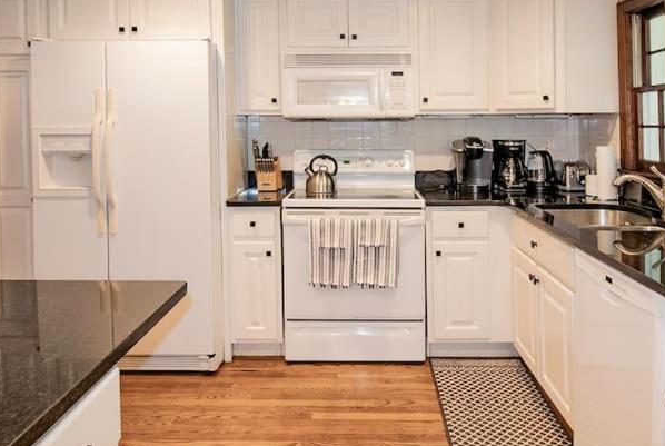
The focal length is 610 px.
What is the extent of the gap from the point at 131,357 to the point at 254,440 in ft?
3.41

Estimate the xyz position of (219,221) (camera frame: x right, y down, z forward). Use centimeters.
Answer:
(-62, -1, 337)

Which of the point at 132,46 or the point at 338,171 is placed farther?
the point at 338,171

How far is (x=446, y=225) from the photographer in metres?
3.32

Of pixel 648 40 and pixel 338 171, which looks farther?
pixel 338 171

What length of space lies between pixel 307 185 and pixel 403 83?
0.81 metres

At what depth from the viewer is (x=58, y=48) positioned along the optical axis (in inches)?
120

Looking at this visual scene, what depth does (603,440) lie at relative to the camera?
1.98 meters

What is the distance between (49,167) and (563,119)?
301cm

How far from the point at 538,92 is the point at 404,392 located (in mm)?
1777

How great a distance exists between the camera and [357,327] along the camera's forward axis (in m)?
3.39

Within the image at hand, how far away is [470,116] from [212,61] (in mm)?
1624

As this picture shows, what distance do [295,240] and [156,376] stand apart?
1.03 metres

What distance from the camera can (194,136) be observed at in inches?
123

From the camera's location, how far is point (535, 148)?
150 inches

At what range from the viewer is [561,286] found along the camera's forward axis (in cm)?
244

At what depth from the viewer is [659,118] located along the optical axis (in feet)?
9.87

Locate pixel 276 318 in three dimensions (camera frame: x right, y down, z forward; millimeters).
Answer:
(-309, 525, 3428)

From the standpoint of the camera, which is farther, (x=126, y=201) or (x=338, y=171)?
(x=338, y=171)

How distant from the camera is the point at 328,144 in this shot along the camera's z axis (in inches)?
152

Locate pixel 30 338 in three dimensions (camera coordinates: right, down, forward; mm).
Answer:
(-576, 218, 1193)
